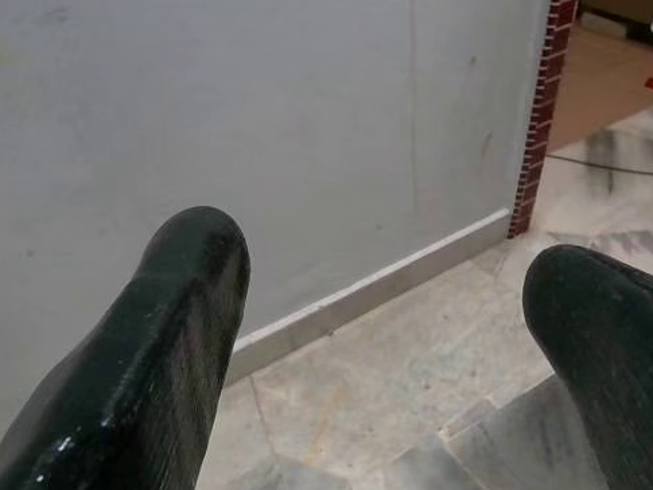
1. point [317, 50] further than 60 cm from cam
Yes.
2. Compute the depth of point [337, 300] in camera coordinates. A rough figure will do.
109 cm.
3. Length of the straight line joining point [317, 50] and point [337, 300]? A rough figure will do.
49 cm.
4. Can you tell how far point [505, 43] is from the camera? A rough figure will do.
97 cm.
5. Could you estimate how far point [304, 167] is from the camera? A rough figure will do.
88 cm.
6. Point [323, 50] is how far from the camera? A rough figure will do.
80 cm.
